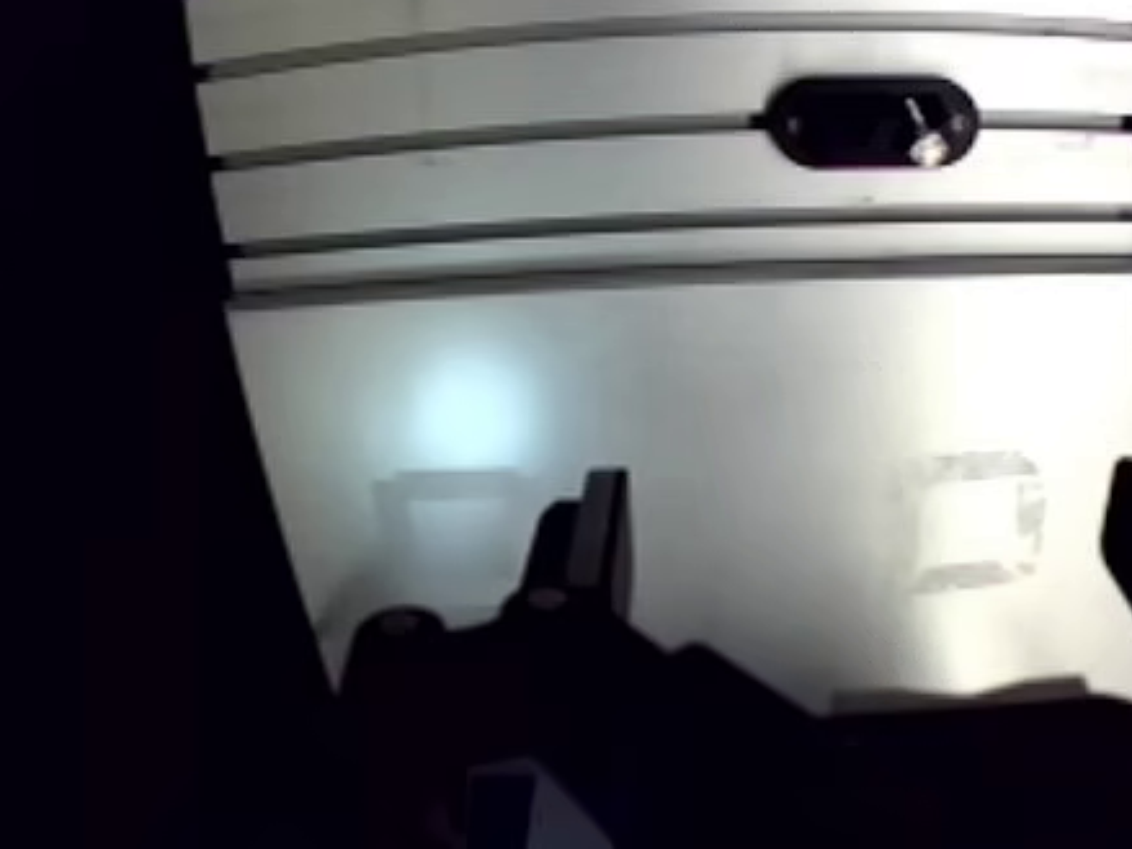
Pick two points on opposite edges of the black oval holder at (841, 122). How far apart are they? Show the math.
Physical size ~ 4.6 cm
Edge pixels: (867, 76), (867, 169)
Apparent size = 169 - 76 = 93 px
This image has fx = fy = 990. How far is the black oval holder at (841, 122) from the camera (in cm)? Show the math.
Distance from the camera = focal length * physical size / apparent size = 990 * 4.6 / 93 = 49.0 cm
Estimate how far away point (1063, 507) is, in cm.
57.0
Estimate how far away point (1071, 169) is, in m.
0.489
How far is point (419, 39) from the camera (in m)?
0.459
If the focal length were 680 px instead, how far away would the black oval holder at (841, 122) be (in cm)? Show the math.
Distance from the camera = focal length * physical size / apparent size = 680 * 4.6 / 93 = 33.6 cm
